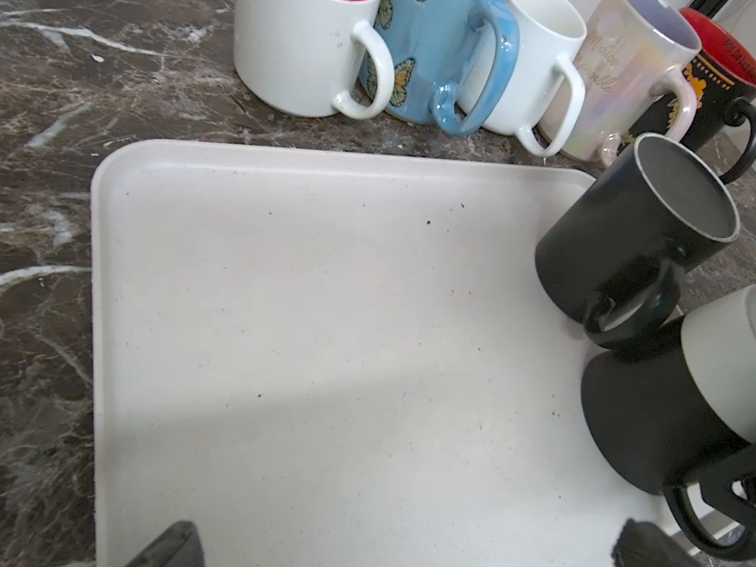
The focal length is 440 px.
Sweeping your eyes across from the left edge, would the black mug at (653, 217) be seen after or before the midpoint? Answer in JSON.
Answer: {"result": "after"}
To push the black mug off the farther of the photo's left and right edges, which side of it do I poke, left or right? Answer in JSON.
Answer: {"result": "right"}
